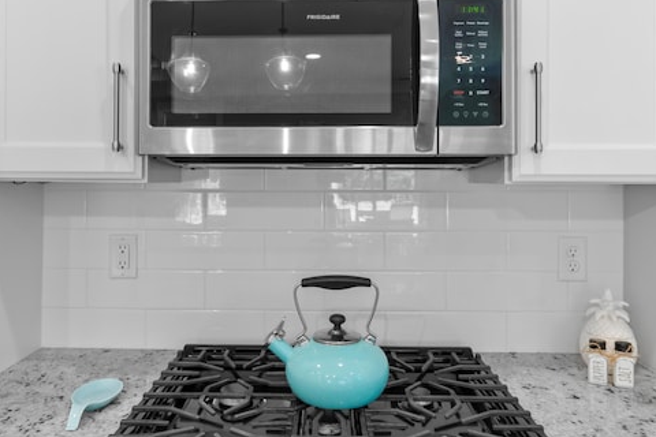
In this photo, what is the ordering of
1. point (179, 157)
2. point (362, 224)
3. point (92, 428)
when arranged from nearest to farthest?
point (92, 428)
point (179, 157)
point (362, 224)

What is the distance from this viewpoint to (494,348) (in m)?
1.48

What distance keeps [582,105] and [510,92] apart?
0.17m

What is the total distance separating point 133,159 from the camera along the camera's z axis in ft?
3.75

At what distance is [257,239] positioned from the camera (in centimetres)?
147

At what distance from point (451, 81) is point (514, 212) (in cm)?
53

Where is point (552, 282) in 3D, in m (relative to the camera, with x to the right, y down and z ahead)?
(0.63, 0.18, 1.48)

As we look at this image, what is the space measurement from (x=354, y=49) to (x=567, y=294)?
3.03ft

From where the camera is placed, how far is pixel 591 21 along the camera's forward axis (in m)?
1.13

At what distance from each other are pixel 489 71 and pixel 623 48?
12.1 inches

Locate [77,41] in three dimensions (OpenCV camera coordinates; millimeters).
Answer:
(-555, -392, 1124)

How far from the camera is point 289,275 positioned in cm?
147

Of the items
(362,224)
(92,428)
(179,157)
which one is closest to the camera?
(92,428)

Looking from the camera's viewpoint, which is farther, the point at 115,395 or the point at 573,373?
the point at 573,373

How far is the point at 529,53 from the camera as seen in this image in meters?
1.13

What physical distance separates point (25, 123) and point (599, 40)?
128 cm

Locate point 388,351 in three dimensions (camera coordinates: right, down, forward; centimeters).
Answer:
(16, 35, 140)

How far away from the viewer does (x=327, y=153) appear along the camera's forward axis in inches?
43.3

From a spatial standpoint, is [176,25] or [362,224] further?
[362,224]

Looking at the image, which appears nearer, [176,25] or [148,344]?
[176,25]

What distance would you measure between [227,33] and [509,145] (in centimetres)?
64

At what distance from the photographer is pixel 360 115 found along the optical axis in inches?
43.2

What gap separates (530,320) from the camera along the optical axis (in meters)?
1.48
